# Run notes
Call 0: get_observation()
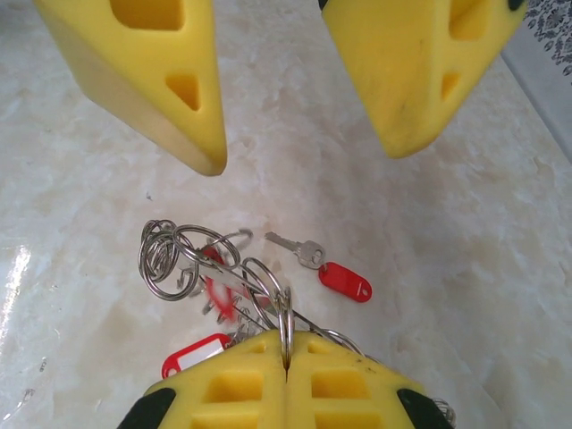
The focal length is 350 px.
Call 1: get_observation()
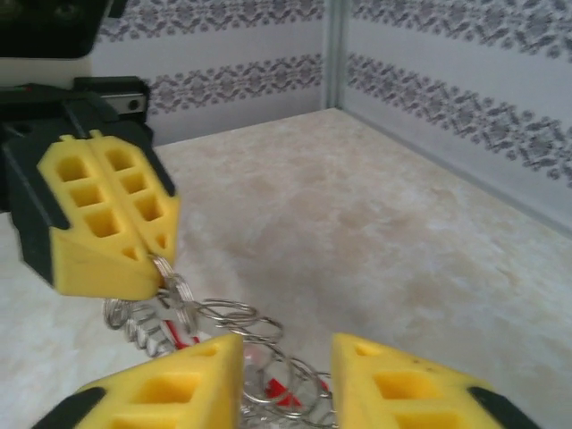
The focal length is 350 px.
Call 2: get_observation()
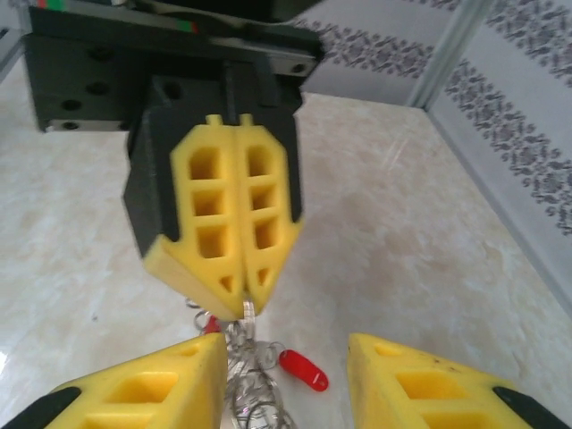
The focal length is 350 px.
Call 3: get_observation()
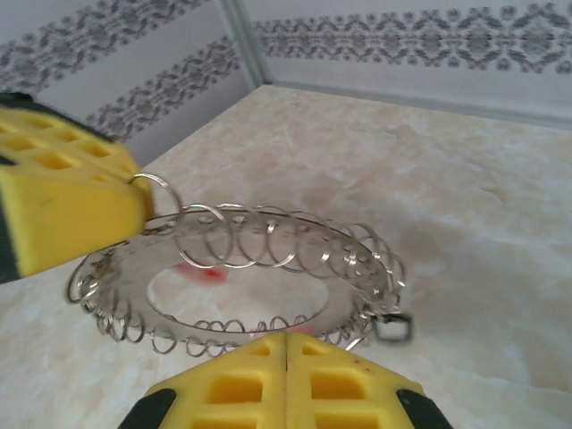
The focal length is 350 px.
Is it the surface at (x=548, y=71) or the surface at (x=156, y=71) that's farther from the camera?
surface at (x=156, y=71)
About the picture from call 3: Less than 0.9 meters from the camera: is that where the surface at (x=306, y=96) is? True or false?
True
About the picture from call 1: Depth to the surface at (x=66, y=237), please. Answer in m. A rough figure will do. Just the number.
0.11
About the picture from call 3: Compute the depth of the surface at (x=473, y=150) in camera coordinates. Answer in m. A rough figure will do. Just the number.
0.38
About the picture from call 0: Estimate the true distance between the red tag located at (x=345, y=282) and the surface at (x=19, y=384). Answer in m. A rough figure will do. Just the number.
0.23
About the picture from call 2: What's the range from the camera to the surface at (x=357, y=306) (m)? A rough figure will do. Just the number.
0.37
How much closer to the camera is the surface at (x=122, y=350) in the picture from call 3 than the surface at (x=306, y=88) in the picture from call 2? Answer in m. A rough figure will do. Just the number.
0.38
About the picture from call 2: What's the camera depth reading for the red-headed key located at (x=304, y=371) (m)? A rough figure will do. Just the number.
0.30
